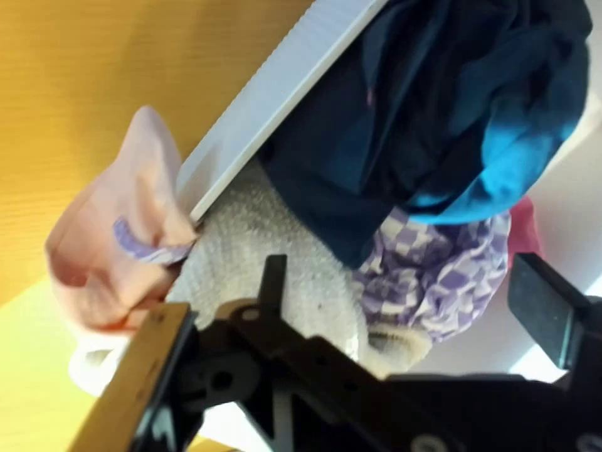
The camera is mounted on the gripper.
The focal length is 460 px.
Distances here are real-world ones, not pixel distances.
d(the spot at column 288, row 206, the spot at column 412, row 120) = 7.5 cm
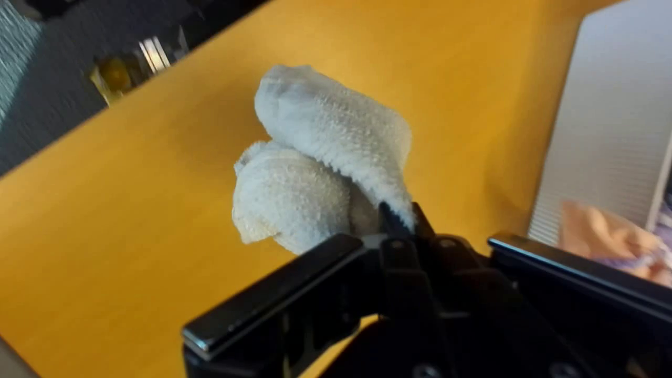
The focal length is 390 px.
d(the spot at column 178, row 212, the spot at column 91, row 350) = 19.1 cm
